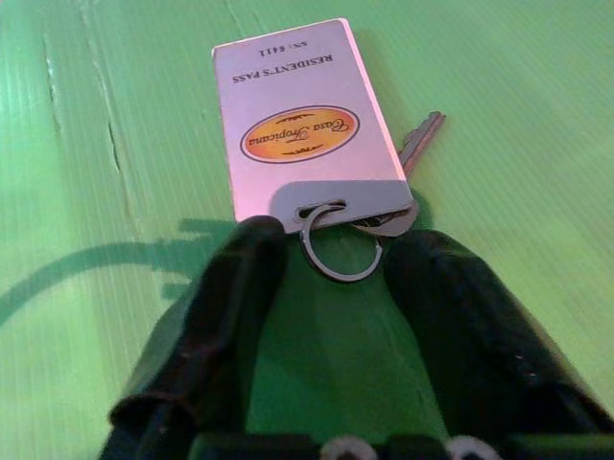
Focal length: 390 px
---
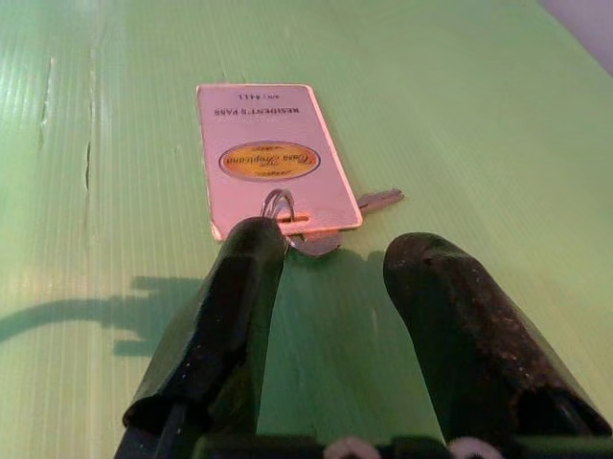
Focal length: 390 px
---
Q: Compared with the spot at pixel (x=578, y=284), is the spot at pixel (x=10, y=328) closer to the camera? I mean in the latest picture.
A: Yes
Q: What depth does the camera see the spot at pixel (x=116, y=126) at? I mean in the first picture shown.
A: 5.5 inches
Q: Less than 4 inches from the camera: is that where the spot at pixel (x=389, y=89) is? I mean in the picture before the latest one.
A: No
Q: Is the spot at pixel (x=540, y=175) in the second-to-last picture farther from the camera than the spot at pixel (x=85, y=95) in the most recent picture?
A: No
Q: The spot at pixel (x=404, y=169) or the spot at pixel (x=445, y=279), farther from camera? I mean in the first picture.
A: The spot at pixel (x=404, y=169)
